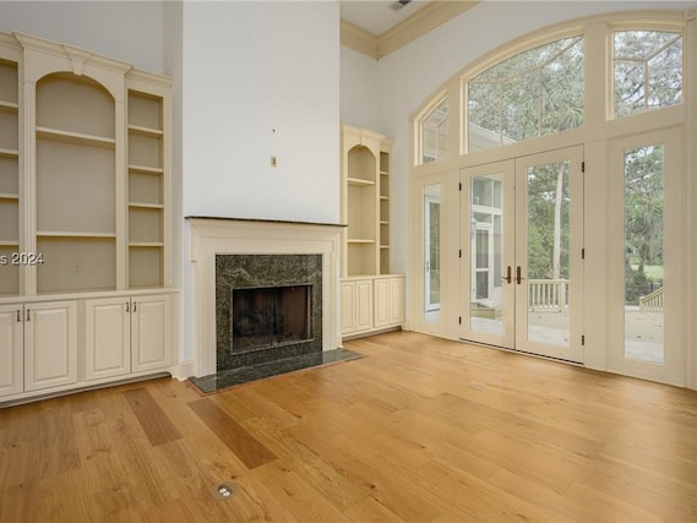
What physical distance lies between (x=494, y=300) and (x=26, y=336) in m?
4.90

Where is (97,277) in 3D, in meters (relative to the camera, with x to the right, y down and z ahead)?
(-2.56, 0.16, 3.80)

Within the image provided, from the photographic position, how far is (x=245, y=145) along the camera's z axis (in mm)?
4105

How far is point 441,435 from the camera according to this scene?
8.47 ft

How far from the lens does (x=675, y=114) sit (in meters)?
3.50

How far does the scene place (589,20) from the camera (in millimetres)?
4014

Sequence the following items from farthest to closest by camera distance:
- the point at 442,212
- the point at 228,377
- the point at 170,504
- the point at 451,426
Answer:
the point at 442,212 → the point at 228,377 → the point at 451,426 → the point at 170,504

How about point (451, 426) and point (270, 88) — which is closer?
point (451, 426)

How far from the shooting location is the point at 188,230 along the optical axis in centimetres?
370

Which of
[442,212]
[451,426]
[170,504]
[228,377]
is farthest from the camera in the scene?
[442,212]

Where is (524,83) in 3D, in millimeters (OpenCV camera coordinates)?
(2145, -2165, 4653)

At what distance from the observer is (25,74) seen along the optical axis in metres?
3.13

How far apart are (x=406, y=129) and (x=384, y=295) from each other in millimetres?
2620

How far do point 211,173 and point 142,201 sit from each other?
87 centimetres

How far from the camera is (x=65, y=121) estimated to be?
11.9 ft

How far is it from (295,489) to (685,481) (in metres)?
2.10

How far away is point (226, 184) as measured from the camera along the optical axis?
3.97 metres

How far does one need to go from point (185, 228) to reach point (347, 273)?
269 cm

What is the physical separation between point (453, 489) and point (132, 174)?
407cm

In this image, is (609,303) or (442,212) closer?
(609,303)

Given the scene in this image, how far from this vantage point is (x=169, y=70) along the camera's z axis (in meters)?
4.00

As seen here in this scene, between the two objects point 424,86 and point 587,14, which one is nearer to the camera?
point 587,14

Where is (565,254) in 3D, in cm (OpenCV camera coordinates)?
(241, -8, 426)
